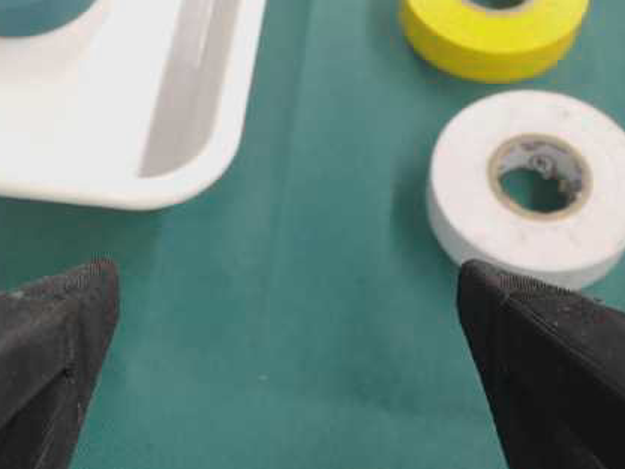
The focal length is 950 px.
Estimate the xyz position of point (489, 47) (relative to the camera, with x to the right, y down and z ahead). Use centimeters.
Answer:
(6.9, -7.3, 37.5)

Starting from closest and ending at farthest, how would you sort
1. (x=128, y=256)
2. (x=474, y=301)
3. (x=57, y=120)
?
(x=474, y=301)
(x=128, y=256)
(x=57, y=120)

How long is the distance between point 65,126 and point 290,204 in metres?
0.096

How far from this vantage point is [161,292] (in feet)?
1.114

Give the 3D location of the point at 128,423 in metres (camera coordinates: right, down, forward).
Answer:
(-0.061, 0.063, 0.315)

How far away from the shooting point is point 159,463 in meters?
0.308

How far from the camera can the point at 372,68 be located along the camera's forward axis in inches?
15.50

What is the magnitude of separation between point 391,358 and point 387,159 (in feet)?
0.273

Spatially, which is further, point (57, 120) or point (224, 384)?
point (57, 120)

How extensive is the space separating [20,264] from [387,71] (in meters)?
0.165

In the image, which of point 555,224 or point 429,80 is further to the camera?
point 429,80

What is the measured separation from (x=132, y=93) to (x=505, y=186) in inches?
5.96

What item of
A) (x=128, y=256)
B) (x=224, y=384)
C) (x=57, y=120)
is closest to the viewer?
(x=224, y=384)

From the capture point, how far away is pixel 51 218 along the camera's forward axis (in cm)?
35.4

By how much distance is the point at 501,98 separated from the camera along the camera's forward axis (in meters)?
0.362

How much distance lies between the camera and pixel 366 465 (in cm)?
31.0

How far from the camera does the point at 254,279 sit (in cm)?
34.3

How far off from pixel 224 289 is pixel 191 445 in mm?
58

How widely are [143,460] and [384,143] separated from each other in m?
0.153

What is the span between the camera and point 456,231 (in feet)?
1.100

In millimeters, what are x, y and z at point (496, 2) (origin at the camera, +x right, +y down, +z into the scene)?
(78, -99, 409)

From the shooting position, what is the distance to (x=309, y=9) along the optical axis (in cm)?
40.9

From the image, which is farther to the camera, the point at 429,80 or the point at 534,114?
the point at 429,80
